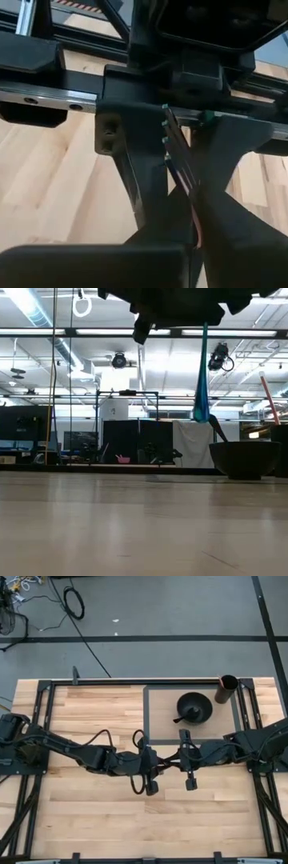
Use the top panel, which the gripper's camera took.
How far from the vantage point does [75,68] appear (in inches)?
21.54

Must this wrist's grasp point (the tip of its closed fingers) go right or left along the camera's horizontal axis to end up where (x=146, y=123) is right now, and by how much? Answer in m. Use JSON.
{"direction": "left", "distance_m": 0.020}

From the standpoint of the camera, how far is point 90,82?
130mm

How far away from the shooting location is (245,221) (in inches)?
2.60

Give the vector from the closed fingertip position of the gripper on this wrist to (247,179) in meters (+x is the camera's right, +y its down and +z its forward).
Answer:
(0.150, 0.040, 0.309)

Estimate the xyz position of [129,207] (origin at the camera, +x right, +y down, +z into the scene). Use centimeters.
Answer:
(-1.8, 8.6, 35.4)

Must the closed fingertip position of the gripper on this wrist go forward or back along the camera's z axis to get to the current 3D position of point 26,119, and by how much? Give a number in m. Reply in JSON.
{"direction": "forward", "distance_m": 0.042}

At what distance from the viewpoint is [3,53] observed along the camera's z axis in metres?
0.103

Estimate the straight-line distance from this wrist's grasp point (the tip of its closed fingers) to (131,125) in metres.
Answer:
0.038

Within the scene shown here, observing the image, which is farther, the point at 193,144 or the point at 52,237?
the point at 52,237

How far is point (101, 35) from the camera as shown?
622 mm

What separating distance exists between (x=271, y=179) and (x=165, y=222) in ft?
1.369

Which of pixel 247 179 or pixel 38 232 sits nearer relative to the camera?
pixel 38 232

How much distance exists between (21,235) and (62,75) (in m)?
0.252

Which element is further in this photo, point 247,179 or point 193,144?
point 247,179

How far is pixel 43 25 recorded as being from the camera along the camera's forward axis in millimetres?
559

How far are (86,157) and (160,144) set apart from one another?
303 mm

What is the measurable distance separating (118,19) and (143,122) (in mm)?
477

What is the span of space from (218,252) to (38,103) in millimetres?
103

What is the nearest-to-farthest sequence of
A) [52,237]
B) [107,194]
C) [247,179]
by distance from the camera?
[52,237] → [107,194] → [247,179]

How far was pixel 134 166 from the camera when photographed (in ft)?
0.362

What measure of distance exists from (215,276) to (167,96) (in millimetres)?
86

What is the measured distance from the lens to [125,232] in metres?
0.330

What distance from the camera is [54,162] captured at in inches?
15.23

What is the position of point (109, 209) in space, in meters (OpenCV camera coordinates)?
(-0.044, 0.086, 0.349)

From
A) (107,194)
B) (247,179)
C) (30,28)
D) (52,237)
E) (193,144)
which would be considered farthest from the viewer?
(30,28)

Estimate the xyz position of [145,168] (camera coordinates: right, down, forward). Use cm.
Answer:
(0.1, 1.0, 11.1)
